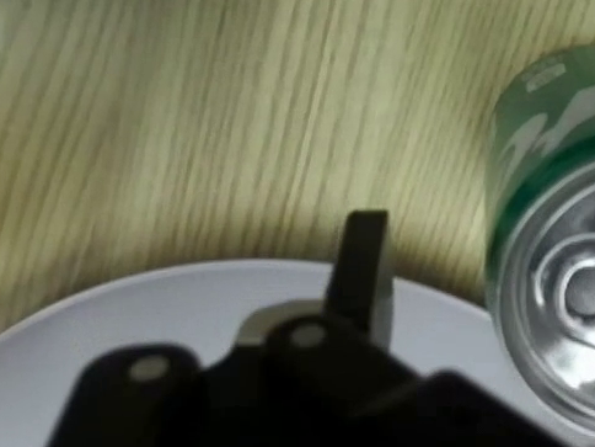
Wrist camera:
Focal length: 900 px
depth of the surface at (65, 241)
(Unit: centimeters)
27.9
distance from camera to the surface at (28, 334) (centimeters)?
28.2
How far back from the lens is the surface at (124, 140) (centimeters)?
26.6
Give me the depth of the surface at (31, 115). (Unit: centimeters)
26.8
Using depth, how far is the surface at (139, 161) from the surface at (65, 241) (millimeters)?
34
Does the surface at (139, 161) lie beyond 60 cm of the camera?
nope
